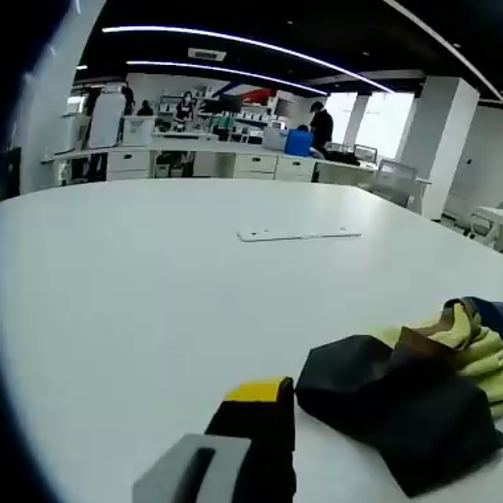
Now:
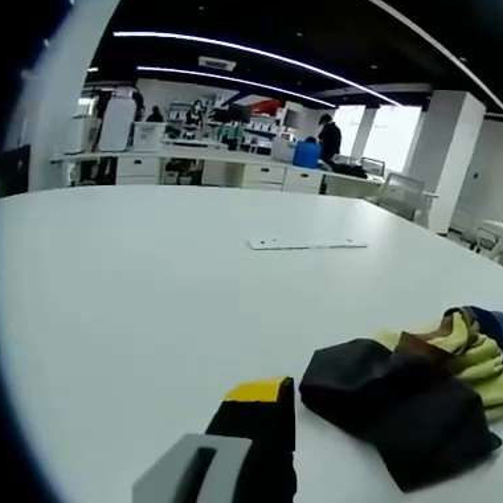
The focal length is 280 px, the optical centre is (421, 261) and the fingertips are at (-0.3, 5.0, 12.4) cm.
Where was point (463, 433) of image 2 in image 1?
[468, 432]
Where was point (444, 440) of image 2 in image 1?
[448, 441]
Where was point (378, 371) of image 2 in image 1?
[378, 371]
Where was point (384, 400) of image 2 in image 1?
[385, 401]
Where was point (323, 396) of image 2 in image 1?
[321, 399]
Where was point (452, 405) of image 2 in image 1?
[455, 403]
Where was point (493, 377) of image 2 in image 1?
[497, 372]
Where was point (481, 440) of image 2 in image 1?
[486, 438]
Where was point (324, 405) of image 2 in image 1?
[322, 409]
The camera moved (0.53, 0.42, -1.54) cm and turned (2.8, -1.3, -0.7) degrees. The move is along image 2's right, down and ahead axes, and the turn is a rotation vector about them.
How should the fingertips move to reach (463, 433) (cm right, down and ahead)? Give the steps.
Same point in image 1: (468, 432)
Lens distortion: large, but it mostly cancels out here
With the camera's turn undone = (468, 432) rotated by (-2.8, 1.3, 0.7) degrees = (474, 453)
Shift in y = 453 - 433 = 20 px
Pixels from centre = 453 - 261 = 192 px
Depth = (focal length * move down - pixels from centre * move ahead) / shift = (280 * 0.42 - 192 * (-1.54)) / 20 = (117.6 - (-295.68)) / 20 = 413.28 / 20 = 20.7 cm
Right of the camera: about 3.7 cm
Down from the camera: about 14.9 cm
From the fingertips = (right, down, depth) - fingertips = (3.7, 14.9, 20.7) - (-0.3, 5.0, 12.4) = (4.0, 9.9, 8.3) cm
Between the fingers? no
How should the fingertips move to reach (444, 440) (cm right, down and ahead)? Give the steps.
Same point in image 1: (448, 441)
Lens distortion: large, but it mostly cancels out here
With the camera's turn undone = (448, 441) rotated by (-2.8, 1.3, 0.7) degrees = (453, 462)
Shift in y = 462 - 440 = 22 px
Pixels from centre = 462 - 261 = 201 px
Depth = (focal length * move down - pixels from centre * move ahead) / shift = (280 * 0.42 - 201 * (-1.54)) / 22 = (117.6 - (-309.54)) / 22 = 427.14 / 22 = 19.4 cm
Right of the camera: about 1.8 cm
Down from the camera: about 14.6 cm
From the fingertips = (right, down, depth) - fingertips = (1.8, 14.6, 19.4) - (-0.3, 5.0, 12.4) = (2.1, 9.6, 7.0) cm
Between the fingers? no
